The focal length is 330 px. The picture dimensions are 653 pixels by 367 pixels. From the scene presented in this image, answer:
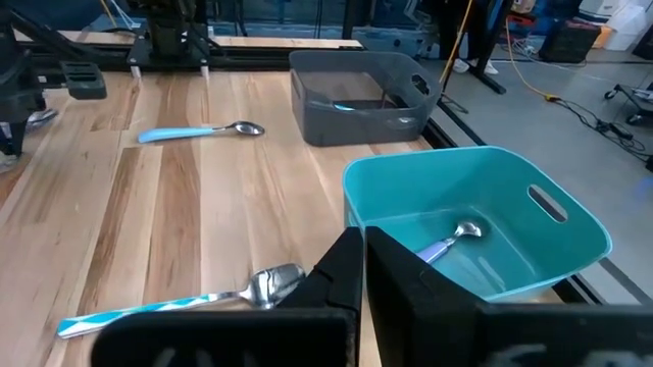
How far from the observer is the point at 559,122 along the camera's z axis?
255.6 cm

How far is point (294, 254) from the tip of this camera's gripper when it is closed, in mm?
213

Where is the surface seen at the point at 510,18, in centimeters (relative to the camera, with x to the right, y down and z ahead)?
(190.6, -177.8, 352.2)

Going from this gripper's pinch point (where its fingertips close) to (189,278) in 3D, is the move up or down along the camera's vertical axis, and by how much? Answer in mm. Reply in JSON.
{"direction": "down", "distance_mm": 61}

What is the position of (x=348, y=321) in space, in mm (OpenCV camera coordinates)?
(2, 14, 35)

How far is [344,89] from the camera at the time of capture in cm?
57.0

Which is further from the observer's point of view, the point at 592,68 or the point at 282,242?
the point at 592,68

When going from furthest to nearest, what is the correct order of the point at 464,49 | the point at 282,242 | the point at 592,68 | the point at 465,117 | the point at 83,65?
the point at 592,68
the point at 464,49
the point at 465,117
the point at 83,65
the point at 282,242

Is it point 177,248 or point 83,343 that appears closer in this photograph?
point 83,343

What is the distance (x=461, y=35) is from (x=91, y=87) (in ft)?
8.41

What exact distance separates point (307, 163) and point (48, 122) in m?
0.33

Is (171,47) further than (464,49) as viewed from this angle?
No

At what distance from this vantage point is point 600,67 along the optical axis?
3760 millimetres

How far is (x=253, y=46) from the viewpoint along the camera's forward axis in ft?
2.17

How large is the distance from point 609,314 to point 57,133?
1.720 feet

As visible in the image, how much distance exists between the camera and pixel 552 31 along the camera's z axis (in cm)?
346.1

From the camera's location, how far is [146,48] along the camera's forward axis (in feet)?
1.85

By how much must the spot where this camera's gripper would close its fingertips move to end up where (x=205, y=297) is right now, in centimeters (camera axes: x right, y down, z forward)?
(-11.2, 7.2, 15.4)

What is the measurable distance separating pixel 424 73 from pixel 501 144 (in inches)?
77.88

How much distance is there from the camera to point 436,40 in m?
3.28

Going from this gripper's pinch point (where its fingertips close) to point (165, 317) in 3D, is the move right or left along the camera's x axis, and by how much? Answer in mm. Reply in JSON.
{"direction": "left", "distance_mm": 28}

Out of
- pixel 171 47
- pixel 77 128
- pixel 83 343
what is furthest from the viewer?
pixel 171 47

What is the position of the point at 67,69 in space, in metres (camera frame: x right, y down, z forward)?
(-0.274, -0.119, 0.339)

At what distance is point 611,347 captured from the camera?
0.117 ft

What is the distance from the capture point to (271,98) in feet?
1.76

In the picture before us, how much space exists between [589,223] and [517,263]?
0.08 m

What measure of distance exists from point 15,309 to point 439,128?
0.49 metres
